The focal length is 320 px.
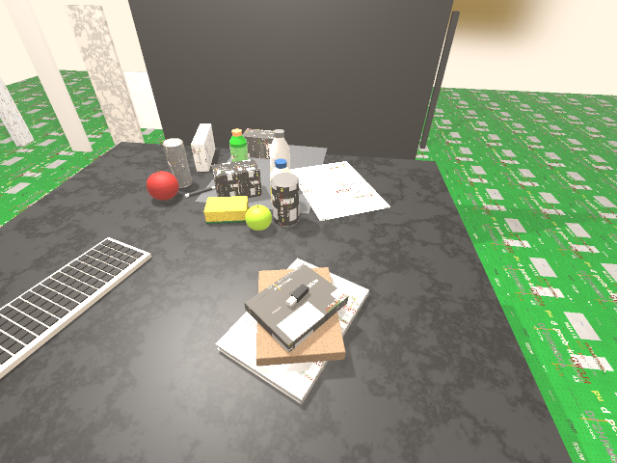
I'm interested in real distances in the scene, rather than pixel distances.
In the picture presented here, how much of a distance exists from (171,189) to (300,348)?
1.922 feet

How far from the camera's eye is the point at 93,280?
636 mm

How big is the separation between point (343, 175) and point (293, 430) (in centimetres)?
75.2

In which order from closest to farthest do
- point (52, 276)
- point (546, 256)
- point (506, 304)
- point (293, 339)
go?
point (293, 339) → point (52, 276) → point (506, 304) → point (546, 256)

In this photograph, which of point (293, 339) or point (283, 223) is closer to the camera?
point (293, 339)

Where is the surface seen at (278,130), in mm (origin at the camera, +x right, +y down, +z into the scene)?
(-82, -272, 868)

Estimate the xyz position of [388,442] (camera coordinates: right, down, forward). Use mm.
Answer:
(110, 287, 437)

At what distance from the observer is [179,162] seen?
2.953 feet

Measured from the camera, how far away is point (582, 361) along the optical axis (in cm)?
138.1

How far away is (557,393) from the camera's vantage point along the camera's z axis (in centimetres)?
127.2

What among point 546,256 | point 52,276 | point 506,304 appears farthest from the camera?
point 546,256

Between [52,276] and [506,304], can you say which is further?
[506,304]

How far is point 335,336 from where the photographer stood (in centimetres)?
52.3

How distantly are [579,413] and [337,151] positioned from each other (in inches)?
55.18

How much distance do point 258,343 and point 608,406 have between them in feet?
4.964

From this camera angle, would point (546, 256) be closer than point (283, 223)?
No

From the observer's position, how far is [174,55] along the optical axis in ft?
4.250

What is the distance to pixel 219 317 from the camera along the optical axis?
1.941ft

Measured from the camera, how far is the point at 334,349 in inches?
19.83

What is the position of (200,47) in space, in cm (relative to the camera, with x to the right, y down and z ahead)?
(-42.8, -72.5, 126.8)

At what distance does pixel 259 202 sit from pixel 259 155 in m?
0.277

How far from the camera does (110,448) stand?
42.6 centimetres

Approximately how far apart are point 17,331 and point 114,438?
10.88 inches
